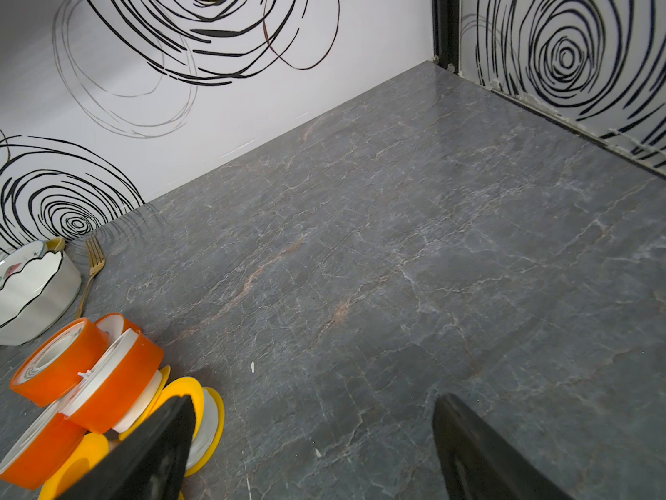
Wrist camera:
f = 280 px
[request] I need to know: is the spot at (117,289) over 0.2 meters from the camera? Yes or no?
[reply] yes
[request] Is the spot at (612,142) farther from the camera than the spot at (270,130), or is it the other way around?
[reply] the spot at (270,130)
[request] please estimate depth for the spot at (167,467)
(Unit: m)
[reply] 0.077 meters
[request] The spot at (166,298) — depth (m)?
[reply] 0.320 meters
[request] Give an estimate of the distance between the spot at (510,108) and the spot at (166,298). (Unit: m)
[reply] 0.445 meters
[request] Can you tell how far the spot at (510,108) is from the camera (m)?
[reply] 0.326 meters
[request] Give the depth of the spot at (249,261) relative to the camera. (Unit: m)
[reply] 0.313 meters
